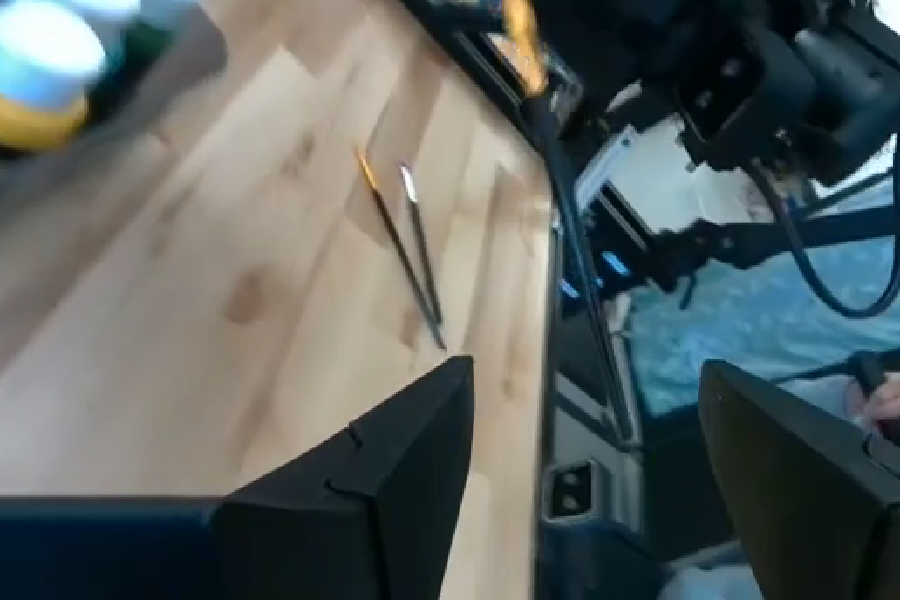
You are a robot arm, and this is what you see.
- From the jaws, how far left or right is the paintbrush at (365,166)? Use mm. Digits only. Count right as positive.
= -139
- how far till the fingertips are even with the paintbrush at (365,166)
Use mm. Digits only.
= 335
